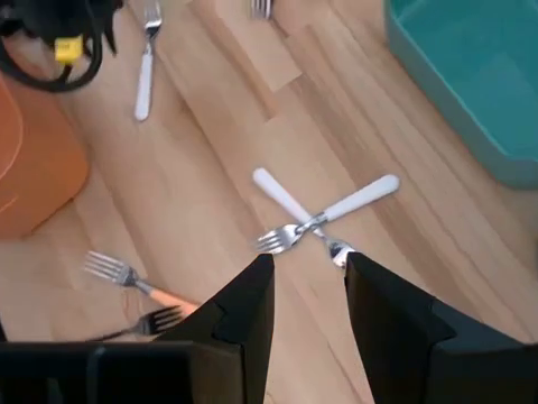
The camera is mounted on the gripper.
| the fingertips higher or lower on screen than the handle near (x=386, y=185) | Lower. |
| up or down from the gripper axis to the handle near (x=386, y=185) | Down. |
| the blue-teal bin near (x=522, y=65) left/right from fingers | 9.5 inches to the right. |
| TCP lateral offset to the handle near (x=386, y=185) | 3.9 inches to the right. |
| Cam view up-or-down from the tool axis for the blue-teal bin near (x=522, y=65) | Up. |
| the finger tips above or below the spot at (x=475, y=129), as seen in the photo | Below. |
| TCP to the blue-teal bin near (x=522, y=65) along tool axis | 12.0 inches. |
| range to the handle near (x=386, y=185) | 14.8 inches. |
